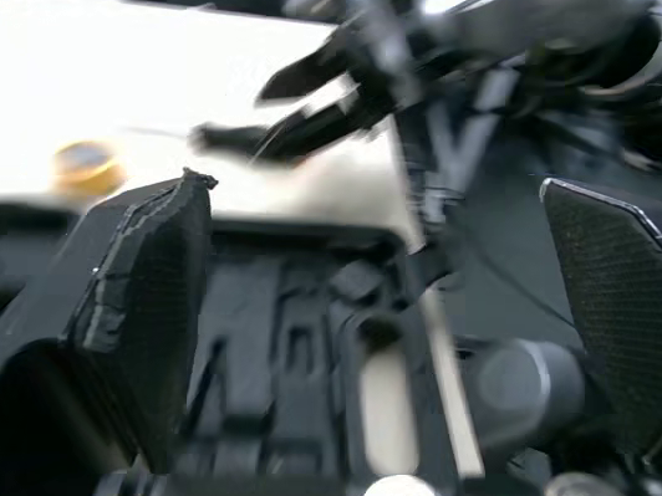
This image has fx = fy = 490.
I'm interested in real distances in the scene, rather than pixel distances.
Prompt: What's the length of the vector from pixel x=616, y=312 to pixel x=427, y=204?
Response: The distance is about 33.1 centimetres.

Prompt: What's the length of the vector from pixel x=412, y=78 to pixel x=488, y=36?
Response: The distance is about 5.1 centimetres.

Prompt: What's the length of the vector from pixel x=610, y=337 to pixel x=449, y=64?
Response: The distance is about 26.5 centimetres.

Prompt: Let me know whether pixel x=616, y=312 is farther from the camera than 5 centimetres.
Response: Yes

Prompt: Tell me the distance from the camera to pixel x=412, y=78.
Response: Depth: 30.3 centimetres.

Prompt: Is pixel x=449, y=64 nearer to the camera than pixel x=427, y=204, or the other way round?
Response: Pixel x=449, y=64 is nearer the lens.

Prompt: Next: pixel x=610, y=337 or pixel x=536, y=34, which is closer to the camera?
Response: That would be pixel x=610, y=337.

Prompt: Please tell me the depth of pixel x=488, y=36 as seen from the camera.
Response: It's roughly 28.9 centimetres from the lens.

